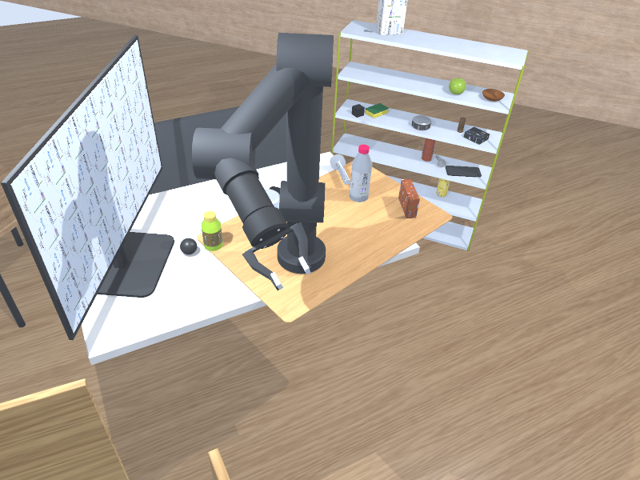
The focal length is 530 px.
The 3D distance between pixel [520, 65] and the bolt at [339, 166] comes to 0.9 m.
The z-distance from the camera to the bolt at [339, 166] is 1.6 m.
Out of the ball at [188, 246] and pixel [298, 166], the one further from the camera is the ball at [188, 246].
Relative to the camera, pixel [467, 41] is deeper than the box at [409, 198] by 0.7 m.
